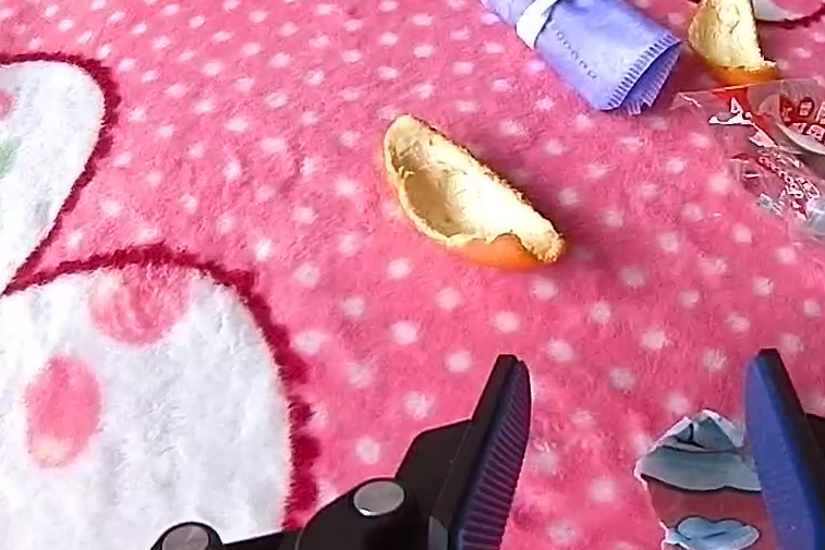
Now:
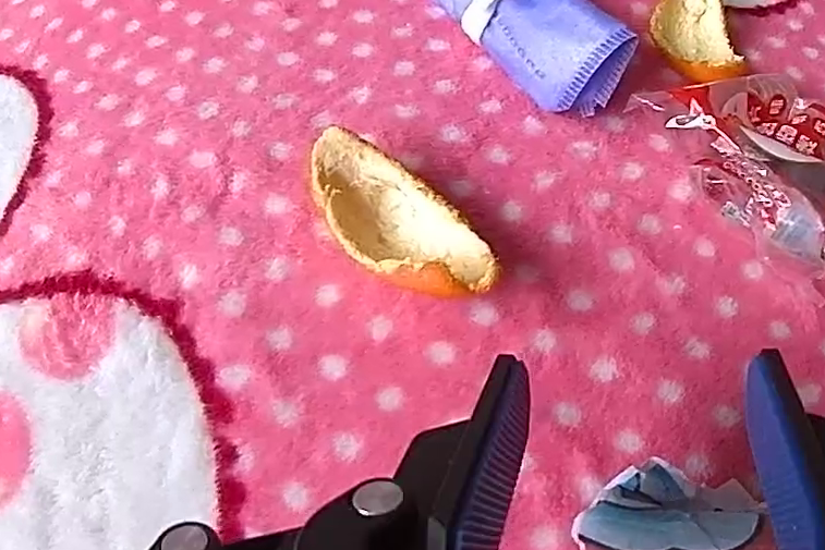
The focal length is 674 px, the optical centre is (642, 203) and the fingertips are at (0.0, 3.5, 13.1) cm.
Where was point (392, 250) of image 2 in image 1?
[460, 228]
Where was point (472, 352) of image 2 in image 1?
[535, 320]
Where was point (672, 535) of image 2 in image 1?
[726, 474]
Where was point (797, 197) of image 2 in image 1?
out of view
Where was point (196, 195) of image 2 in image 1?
[268, 177]
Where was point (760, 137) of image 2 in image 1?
[792, 133]
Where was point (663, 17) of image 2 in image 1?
[699, 27]
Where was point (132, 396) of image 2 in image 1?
[206, 359]
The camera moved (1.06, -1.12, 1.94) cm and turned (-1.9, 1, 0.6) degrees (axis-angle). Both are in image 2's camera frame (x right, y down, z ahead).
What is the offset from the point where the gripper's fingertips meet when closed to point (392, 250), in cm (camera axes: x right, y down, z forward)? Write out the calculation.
Match in image 1: (460, 228)
Lens distortion: too large to triangulate
Estimated depth ~ 17.5 cm
Right of the camera ~ -6.9 cm
Down from the camera ~ 1.3 cm
From the fingertips = (right, down, depth) - fingertips = (-6.9, 1.3, 17.5) - (0.0, 3.5, 13.1) = (-6.9, -2.2, 4.4) cm
Between the fingers? no
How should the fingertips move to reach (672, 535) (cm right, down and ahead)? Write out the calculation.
Match in image 1: (726, 474)
Lens distortion: too large to triangulate
Estimated depth ~ 12.4 cm
Right of the camera ~ 0.6 cm
Down from the camera ~ 6.7 cm
From the fingertips = (right, down, depth) - fingertips = (0.6, 6.7, 12.4) - (0.0, 3.5, 13.1) = (0.6, 3.2, -0.7) cm
Between the fingers? no
